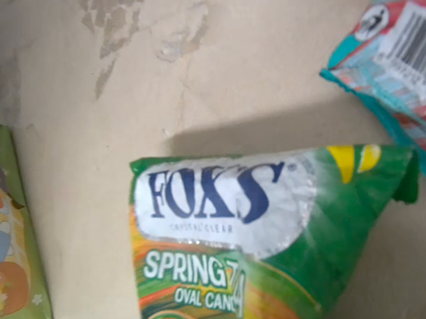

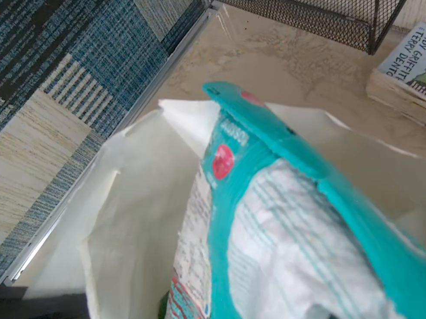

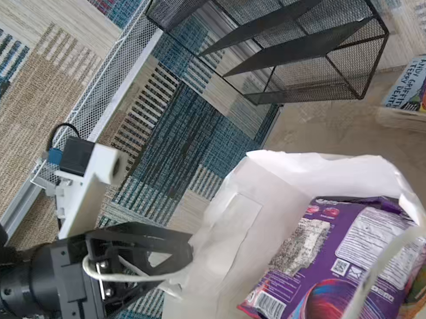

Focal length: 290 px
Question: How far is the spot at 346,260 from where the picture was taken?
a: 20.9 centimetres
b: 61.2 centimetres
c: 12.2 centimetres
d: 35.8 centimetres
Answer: a

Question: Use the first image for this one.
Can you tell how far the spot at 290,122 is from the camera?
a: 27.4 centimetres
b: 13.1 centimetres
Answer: b

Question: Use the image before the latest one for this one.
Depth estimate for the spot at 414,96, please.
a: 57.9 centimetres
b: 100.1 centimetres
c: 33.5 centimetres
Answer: c

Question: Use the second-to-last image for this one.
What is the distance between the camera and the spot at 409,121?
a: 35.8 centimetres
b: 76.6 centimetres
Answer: a

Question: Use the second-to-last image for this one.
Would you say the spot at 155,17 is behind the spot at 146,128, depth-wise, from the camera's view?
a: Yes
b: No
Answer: a

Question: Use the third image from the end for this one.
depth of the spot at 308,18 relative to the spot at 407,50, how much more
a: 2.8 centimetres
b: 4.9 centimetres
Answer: b

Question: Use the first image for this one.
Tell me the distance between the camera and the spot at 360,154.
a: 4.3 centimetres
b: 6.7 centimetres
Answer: b

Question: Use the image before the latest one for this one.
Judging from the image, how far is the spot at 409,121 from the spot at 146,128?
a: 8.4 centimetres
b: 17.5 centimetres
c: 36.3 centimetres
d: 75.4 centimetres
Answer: c

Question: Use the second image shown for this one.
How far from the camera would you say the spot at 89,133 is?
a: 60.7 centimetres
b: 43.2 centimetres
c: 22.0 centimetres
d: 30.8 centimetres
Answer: a

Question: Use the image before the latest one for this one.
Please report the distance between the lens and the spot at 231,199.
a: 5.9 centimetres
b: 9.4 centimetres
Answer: b

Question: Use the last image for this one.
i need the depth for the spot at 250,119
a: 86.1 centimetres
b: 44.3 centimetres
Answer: a

